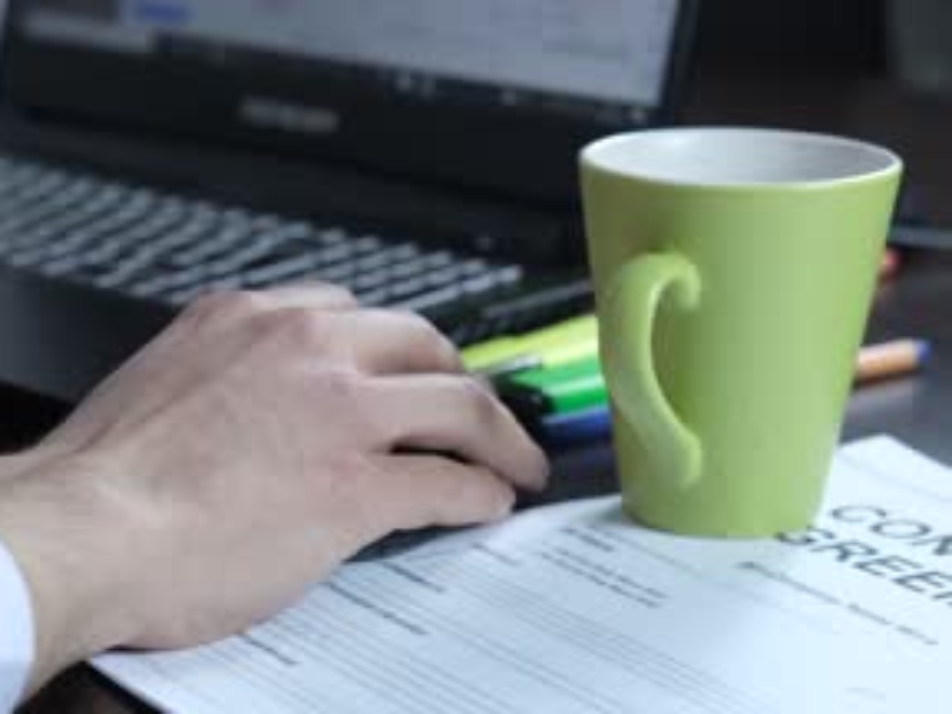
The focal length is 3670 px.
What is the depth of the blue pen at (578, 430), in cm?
111.3
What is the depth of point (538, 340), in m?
1.138
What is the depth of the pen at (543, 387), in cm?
110.8
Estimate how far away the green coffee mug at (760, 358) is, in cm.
103.3
